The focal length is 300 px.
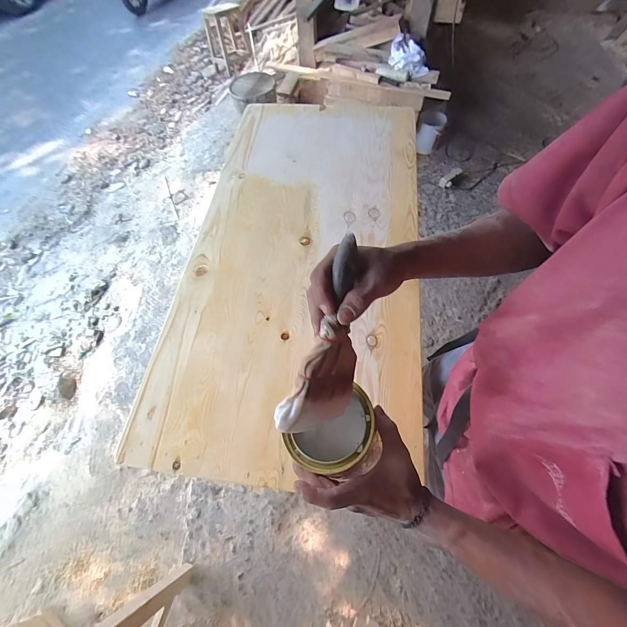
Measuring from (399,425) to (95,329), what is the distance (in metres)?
1.77

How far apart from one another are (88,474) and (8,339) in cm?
113.6

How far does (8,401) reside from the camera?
1.59 meters

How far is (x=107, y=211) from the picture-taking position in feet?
7.31

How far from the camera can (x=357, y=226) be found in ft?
2.67

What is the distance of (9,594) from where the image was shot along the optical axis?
1129 mm

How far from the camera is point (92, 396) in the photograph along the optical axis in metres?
1.43

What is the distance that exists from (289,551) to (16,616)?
1018 mm

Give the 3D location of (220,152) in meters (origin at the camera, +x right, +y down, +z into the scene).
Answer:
(-0.710, -1.227, 2.310)

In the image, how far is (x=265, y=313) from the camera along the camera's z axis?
720 millimetres

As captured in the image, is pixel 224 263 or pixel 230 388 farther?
pixel 224 263

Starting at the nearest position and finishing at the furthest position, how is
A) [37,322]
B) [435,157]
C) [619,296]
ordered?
[619,296] → [37,322] → [435,157]

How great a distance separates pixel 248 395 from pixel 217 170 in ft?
6.81

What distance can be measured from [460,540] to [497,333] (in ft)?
0.73

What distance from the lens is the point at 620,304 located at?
19.6 centimetres

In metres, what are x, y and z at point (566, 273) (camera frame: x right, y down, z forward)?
(0.222, -0.035, 0.266)

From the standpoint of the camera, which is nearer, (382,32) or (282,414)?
(282,414)

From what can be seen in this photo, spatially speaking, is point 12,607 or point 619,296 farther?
point 12,607

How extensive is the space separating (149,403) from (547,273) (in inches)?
27.69

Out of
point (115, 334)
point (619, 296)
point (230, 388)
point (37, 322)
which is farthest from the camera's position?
point (37, 322)

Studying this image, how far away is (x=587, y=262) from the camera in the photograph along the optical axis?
0.24 m

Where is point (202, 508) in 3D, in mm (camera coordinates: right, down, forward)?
(-430, 760, 1177)

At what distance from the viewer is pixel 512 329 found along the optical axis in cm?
29.7
